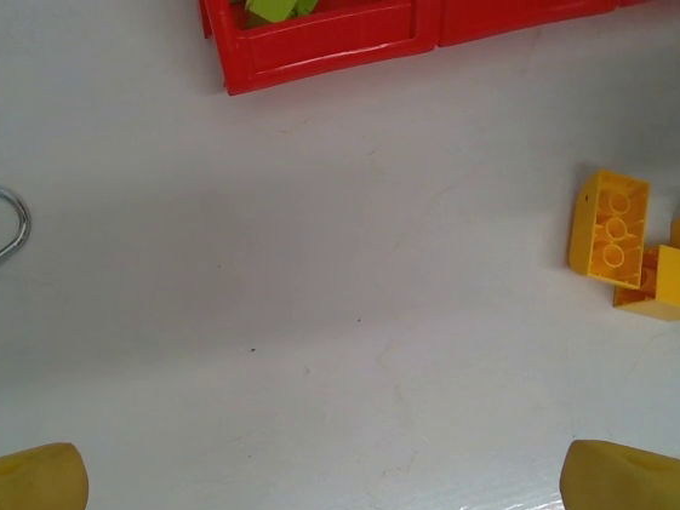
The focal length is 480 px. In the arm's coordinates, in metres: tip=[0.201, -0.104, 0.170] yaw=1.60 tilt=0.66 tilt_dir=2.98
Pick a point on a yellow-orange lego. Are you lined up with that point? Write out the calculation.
Yellow-orange lego: pixel (611, 208)
Where the gripper would land, going straight down: (277, 418)
Error right in the image ≈ 0.185 m
Error up in the image ≈ 0.112 m
Image right, in the arm's axes = (cos(yaw), sin(yaw)) = (cos(1.60), sin(1.60)) = (-0.029, 1.000)
Image up, in the arm's axes = (-sin(yaw), cos(yaw)) = (-1.000, -0.029)
Move = error right · image right + error up · image up = 0.185 · (-0.029, 1.000) + 0.112 · (-1.000, -0.029) = (-0.117, 0.182) m
New position = tip + move = (0.201, -0.104) + (-0.117, 0.182) = (0.084, 0.078) m
Distance to move = √((-0.117)² + 0.182²) = 0.216 m
Lined up (within 0.02 m)? 0.216 ≥ 0.02, so no
